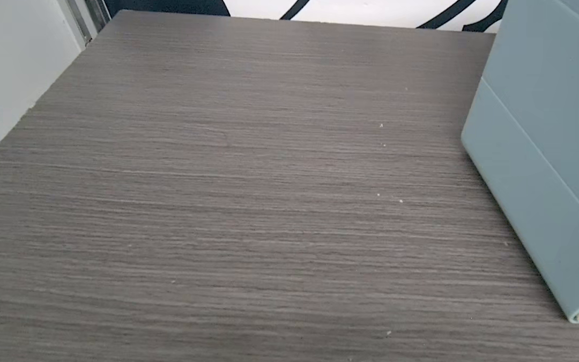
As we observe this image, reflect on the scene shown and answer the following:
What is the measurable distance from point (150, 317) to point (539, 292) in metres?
0.202

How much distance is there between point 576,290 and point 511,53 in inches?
4.63

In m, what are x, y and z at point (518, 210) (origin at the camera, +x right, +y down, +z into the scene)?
(0.128, 0.015, 0.187)

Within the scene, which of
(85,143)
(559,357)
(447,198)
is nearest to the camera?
(559,357)

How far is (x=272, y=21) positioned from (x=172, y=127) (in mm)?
191

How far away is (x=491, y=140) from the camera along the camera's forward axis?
208 millimetres

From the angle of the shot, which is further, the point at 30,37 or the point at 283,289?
the point at 30,37

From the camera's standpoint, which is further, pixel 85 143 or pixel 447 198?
pixel 85 143

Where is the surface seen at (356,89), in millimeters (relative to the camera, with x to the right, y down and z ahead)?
(60, -74, 316)

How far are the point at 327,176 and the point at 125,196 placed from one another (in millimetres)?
130

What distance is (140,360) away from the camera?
0.168 metres

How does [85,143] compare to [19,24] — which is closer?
[85,143]

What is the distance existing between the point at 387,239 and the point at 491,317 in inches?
2.61

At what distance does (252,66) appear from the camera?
13.65 inches

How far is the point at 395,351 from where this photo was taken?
161mm

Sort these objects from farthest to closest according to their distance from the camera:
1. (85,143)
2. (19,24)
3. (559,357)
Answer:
(19,24)
(85,143)
(559,357)

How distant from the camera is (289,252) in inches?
7.99

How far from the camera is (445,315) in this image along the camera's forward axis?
0.171 m

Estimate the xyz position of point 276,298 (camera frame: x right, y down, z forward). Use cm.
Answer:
(-0.6, 5.7, 18.4)

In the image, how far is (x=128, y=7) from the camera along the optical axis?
0.435 metres

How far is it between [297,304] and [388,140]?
140 millimetres

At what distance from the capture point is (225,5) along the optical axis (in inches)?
16.47

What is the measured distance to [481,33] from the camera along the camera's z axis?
1.262 ft
